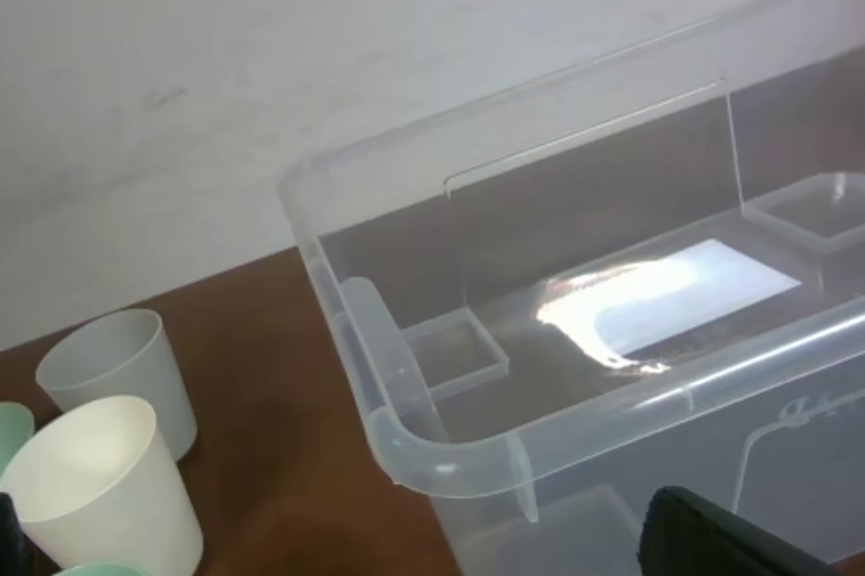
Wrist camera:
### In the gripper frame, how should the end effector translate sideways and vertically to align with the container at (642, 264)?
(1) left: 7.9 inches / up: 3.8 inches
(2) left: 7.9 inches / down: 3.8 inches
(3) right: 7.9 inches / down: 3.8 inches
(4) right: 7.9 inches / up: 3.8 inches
(3)

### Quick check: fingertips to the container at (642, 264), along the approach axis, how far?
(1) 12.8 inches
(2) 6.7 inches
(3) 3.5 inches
(1)

